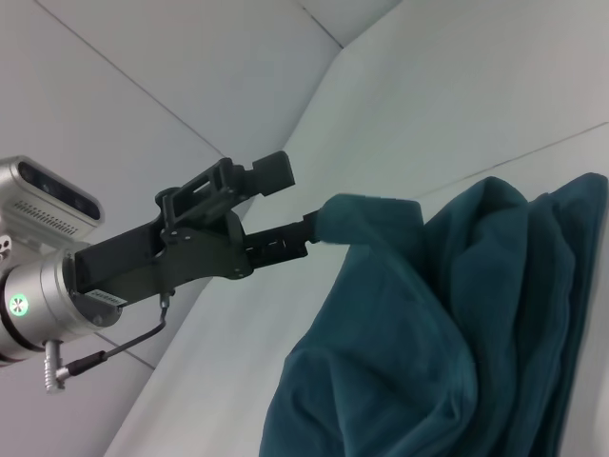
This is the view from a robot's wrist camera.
The spot at pixel (62, 54) is it farther from camera than the spot at pixel (554, 416)? Format: JSON
Answer:
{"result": true}
The spot at pixel (401, 42) is it farther from camera than the spot at pixel (325, 249)? Format: JSON
Answer:
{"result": true}
Estimate how far the spot at pixel (401, 42) lies from the spot at pixel (62, 54) in the physical scene. Report lengths in centimeters. Format: JSON
Answer:
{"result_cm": 55.9}
Distance from camera to the spot at pixel (176, 179): does it exceed 50 centimetres? Format: JSON
Answer:
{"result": true}
How far does the camera sit from the spot at pixel (363, 57) in centimeters? Format: JSON
Answer:
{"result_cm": 112.7}
Q: distance between the spot at pixel (176, 179) and the spot at pixel (171, 55) in centimeters? Format: JSON
Answer:
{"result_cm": 22.8}
Find the depth of the spot at pixel (171, 55). Report lengths in centimeters. Format: JSON
Answer:
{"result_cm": 105.0}
